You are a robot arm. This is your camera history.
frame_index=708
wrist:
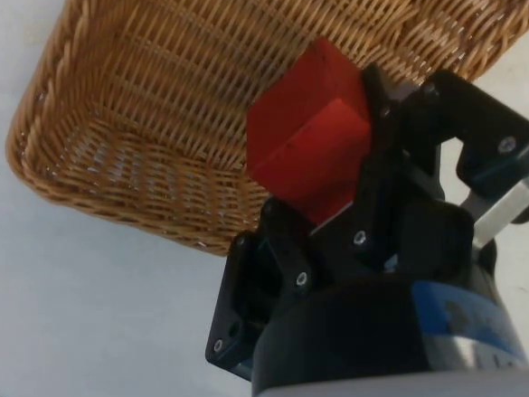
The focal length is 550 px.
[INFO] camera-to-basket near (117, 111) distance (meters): 0.337
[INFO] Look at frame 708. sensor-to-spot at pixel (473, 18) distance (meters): 0.276
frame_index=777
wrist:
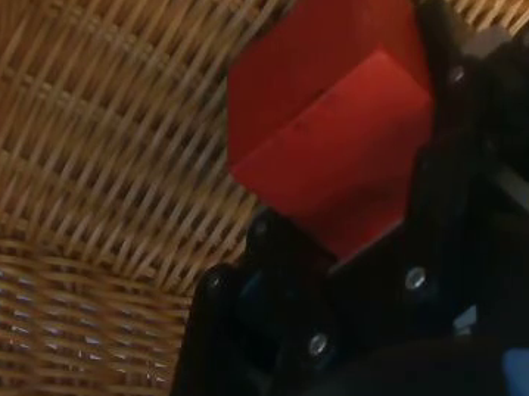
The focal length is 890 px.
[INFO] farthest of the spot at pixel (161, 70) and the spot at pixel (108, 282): spot at pixel (108, 282)
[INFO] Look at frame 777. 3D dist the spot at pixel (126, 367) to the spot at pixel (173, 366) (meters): 0.018
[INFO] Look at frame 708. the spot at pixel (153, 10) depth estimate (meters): 0.298
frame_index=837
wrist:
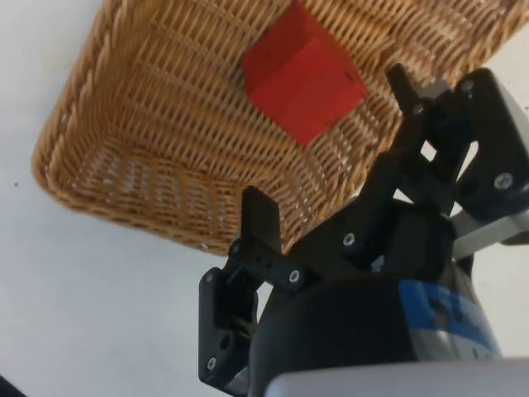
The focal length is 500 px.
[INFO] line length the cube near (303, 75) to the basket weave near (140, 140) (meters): 0.140
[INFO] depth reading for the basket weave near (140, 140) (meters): 0.351
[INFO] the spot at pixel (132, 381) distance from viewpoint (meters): 0.597
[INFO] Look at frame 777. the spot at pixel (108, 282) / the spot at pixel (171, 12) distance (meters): 0.106
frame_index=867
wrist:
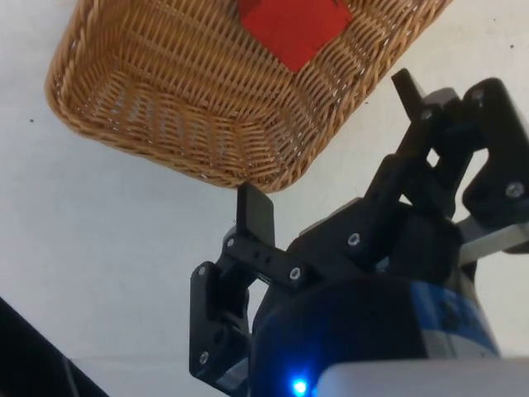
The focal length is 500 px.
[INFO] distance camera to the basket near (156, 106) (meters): 0.383
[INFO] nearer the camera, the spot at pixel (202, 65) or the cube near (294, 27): cube near (294, 27)
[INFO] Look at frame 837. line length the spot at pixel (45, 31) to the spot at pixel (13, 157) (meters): 0.107
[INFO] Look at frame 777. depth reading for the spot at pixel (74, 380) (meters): 0.295
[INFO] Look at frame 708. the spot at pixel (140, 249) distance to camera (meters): 0.441
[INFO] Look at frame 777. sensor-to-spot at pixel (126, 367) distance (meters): 0.306
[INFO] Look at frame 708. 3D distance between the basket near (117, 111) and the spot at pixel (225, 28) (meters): 0.086
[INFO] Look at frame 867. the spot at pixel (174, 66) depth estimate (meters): 0.375
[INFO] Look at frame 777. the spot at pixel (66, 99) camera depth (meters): 0.268
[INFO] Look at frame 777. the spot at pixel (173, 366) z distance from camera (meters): 0.316
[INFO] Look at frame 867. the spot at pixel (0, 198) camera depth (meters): 0.479
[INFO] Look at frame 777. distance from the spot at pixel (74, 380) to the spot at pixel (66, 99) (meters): 0.094
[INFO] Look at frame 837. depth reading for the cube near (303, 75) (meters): 0.265
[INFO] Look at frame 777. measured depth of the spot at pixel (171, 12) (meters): 0.252
